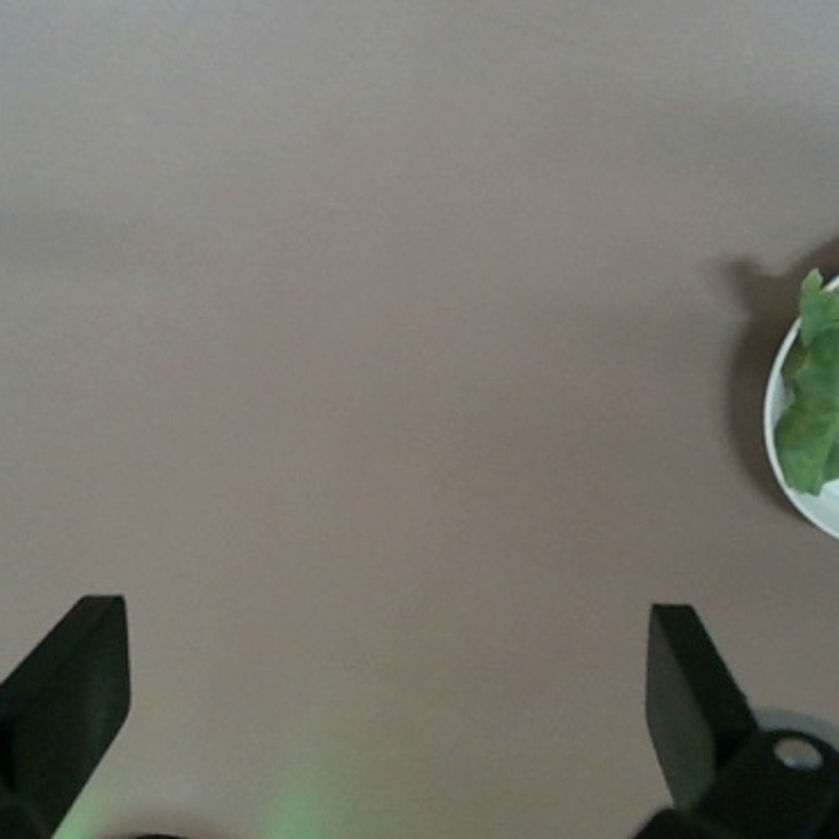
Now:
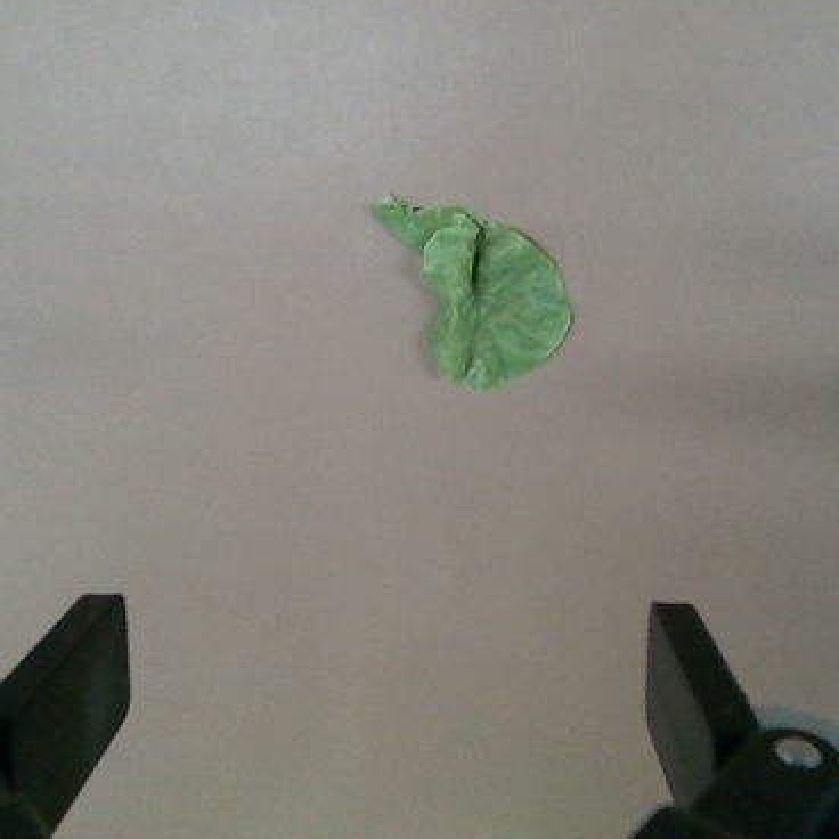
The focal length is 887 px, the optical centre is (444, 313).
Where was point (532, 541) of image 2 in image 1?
[325, 474]
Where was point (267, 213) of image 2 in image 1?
[9, 63]
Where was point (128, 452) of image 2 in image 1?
out of view
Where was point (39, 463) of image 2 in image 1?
out of view
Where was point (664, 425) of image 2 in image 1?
[482, 354]
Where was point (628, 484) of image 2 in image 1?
[436, 418]
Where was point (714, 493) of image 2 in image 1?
[533, 433]
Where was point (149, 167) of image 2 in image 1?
out of view
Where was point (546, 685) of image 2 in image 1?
[336, 626]
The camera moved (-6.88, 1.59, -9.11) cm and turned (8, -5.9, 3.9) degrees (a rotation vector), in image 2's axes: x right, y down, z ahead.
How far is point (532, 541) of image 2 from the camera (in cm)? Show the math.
Match in image 1: (325, 474)
Lens distortion: small
With the camera's turn undone = (325, 474) rotated by (-8, 5.9, -3.9) degrees = (430, 609)
Shift in x = 430 - 532 = -102 px
Pixels from centre = 430 - 444 = -14 px
Depth = (focal length × move right - pixels from centre × move ahead) / shift = (887 × (-6.88) - (-14) × (-9.11)) / (-102) = (-6102.56 - 127.54) / (-102) = -6230.1 / (-102) = 61.1 cm
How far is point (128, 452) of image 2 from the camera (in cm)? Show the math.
Match in image 1: out of view, so can't triangulate
Depth by eye ≈ 63.1 cm
